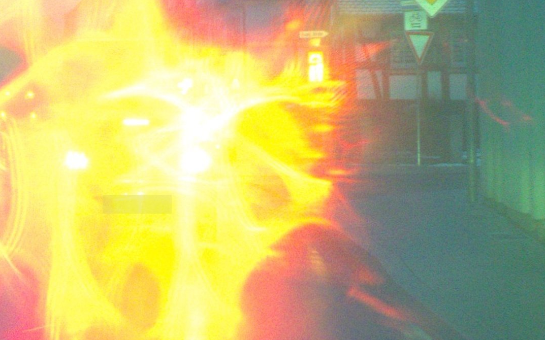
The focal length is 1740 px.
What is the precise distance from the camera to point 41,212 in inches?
697

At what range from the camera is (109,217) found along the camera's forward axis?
1757 cm

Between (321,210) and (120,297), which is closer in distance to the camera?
(120,297)

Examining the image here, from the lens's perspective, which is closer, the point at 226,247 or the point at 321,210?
the point at 226,247

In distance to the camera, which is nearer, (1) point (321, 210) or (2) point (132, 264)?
(2) point (132, 264)

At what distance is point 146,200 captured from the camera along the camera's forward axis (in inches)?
692

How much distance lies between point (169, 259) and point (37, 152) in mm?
1716

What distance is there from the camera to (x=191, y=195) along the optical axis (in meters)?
17.7

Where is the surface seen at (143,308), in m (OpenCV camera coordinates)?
(-1.30, 1.40, 17.59)

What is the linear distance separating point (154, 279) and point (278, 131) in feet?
92.0

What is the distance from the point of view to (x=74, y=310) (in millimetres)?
17617

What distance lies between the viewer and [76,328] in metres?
17.6

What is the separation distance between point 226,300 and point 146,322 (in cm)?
85

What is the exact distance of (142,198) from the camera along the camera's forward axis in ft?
57.7

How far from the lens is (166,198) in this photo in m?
17.6

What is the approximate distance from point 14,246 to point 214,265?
6.65ft

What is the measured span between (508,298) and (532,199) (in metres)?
4.89

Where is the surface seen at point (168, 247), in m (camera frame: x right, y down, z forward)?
(-1.05, 0.78, 17.59)

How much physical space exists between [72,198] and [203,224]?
1359mm

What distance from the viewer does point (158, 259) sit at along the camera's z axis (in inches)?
693

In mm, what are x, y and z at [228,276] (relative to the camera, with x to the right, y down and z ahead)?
(-455, 1087, 17829)
